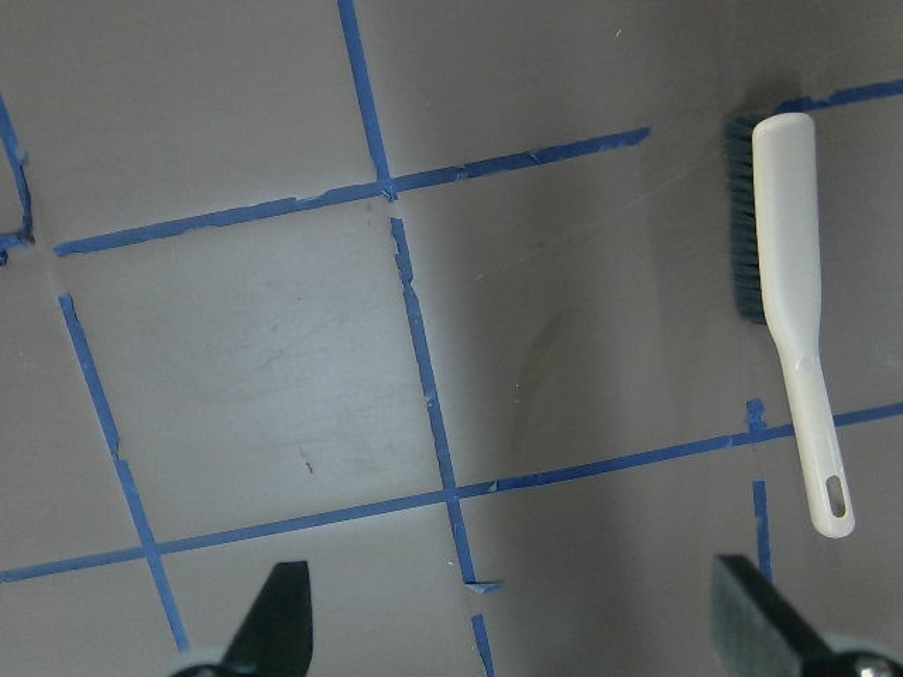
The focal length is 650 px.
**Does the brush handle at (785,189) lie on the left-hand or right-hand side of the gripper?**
right

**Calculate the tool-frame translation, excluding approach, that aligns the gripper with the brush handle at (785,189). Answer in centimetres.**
20 centimetres to the right / 13 centimetres up

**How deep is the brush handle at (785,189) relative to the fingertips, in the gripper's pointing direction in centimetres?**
27 centimetres

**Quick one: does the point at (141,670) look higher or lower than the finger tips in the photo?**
lower

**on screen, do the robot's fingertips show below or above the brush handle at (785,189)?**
below

